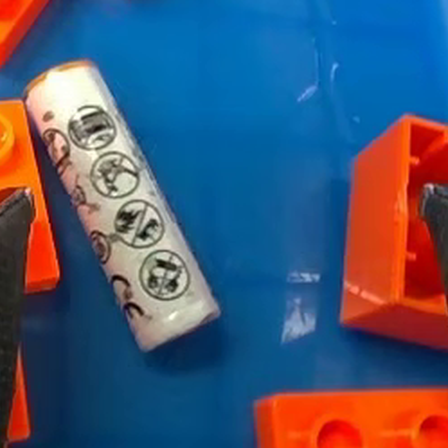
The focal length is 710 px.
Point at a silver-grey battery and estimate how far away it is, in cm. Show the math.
Pixel: (119, 206)
Endpoints: (55, 67), (182, 335)
Size in the image = sqrt((182 - 55)**2 + (335 - 67)**2) = 297 px
True size ~ 5.3 cm
Distance from the camera = focal length * true size / size in the image = 710 * 5.3 / 297 = 12.7 cm
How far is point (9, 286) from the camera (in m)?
0.096
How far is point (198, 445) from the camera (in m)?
0.118
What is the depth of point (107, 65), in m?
0.144
